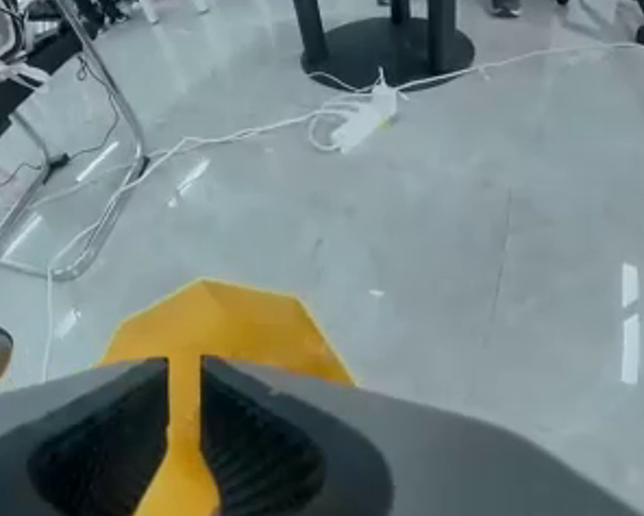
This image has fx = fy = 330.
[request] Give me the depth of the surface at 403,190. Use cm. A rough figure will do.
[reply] 70 cm
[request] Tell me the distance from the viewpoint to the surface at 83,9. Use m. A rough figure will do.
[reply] 1.90 m
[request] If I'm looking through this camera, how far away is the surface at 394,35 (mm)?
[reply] 1057 mm
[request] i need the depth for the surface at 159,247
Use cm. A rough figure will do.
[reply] 67 cm
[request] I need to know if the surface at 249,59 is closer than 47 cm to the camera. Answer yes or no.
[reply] No
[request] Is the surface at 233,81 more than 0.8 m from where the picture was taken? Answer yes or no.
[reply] Yes
